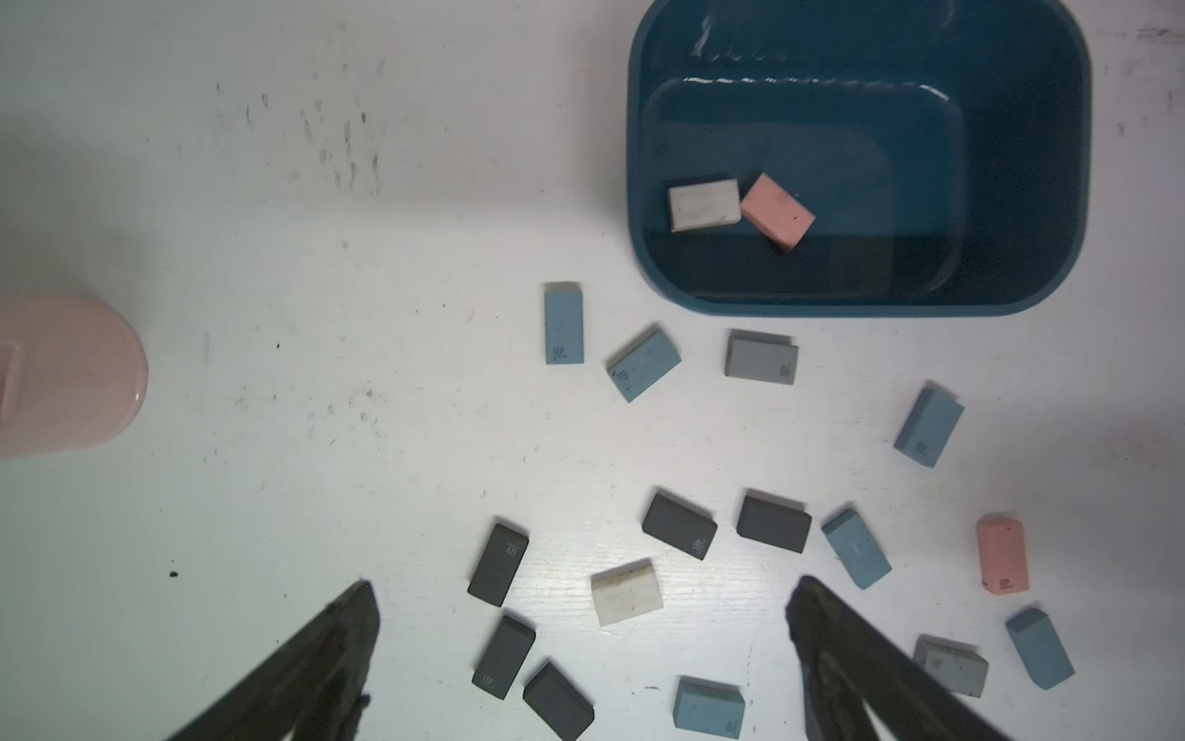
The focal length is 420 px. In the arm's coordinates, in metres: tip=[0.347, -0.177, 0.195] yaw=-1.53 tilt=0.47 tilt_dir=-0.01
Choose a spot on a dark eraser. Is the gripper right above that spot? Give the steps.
Dark eraser: pixel (500, 562)
Going straight down, the gripper lands at: (578, 446)
Gap right in the picture ≈ -0.052 m
Gap up in the picture ≈ -0.070 m
Picture right, in the arm's axes = (cos(yaw), sin(yaw)) = (cos(-1.53), sin(-1.53)) = (0.041, -0.999)
Picture up, in the arm's axes = (-sin(yaw), cos(yaw)) = (0.999, 0.041)
Move = gap right × picture right + gap up × picture up = -0.052 × (0.041, -0.999) + (-0.070) × (0.999, 0.041) = (-0.072, 0.049) m
New position = tip + move = (0.347, -0.177) + (-0.072, 0.049) = (0.275, -0.128) m
Distance to move = √((-0.072)² + 0.049²) = 0.087 m
Lined up (within 0.02 m)? 0.087 ≥ 0.02, so no
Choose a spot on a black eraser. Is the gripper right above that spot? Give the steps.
Black eraser: pixel (673, 523)
Going straight down, the gripper lands at: (578, 446)
Gap right in the picture ≈ 0.062 m
Gap up in the picture ≈ -0.048 m
Picture right, in the arm's axes = (cos(yaw), sin(yaw)) = (cos(-1.53), sin(-1.53)) = (0.041, -0.999)
Picture up, in the arm's axes = (-sin(yaw), cos(yaw)) = (0.999, 0.041)
Move = gap right × picture right + gap up × picture up = 0.062 × (0.041, -0.999) + (-0.048) × (0.999, 0.041) = (-0.045, -0.064) m
New position = tip + move = (0.347, -0.177) + (-0.045, -0.064) = (0.302, -0.241) m
Distance to move = √((-0.045)² + (-0.064)²) = 0.078 m
Lined up (within 0.02 m)? 0.078 ≥ 0.02, so no
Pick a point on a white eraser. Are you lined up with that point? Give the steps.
White eraser: pixel (705, 204)
Going straight down, the gripper lands at: (578, 446)
Gap right in the picture ≈ 0.082 m
Gap up in the picture ≈ 0.146 m
Picture right, in the arm's axes = (cos(yaw), sin(yaw)) = (cos(-1.53), sin(-1.53)) = (0.041, -0.999)
Picture up, in the arm's axes = (-sin(yaw), cos(yaw)) = (0.999, 0.041)
Move = gap right × picture right + gap up × picture up = 0.082 × (0.041, -0.999) + 0.146 × (0.999, 0.041) = (0.149, -0.076) m
New position = tip + move = (0.347, -0.177) + (0.149, -0.076) = (0.496, -0.253) m
Distance to move = √(0.149² + (-0.076)²) = 0.167 m
Lined up (within 0.02 m)? 0.167 ≥ 0.02, so no
